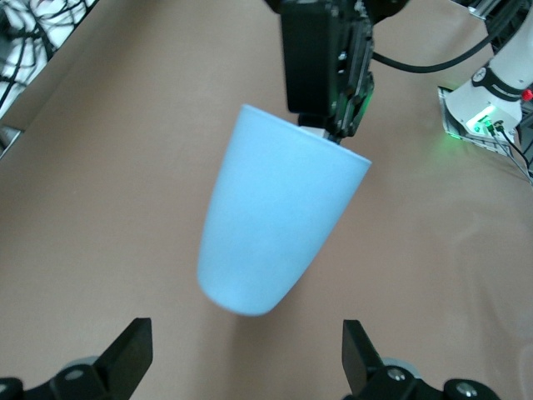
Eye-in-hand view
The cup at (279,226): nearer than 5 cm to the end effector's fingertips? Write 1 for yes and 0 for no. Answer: 0
